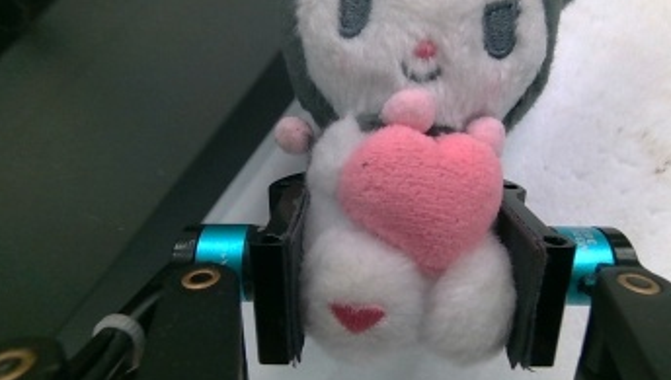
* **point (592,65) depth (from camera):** 15.7 cm.
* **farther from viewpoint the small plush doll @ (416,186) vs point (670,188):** Point (670,188).
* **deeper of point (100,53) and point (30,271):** Point (100,53).
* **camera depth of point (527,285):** 7.1 cm.
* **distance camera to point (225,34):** 18.6 cm.
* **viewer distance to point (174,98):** 18.0 cm.
